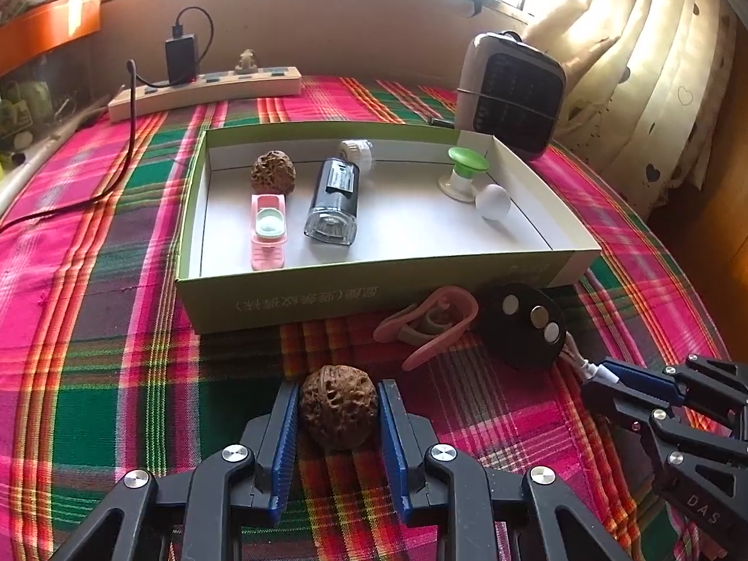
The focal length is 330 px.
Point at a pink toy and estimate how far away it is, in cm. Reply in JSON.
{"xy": [266, 208], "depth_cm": 16.2}
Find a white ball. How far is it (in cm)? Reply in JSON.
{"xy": [493, 201], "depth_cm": 20.3}
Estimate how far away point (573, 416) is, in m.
0.130
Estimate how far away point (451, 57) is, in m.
0.463
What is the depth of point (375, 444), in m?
0.119
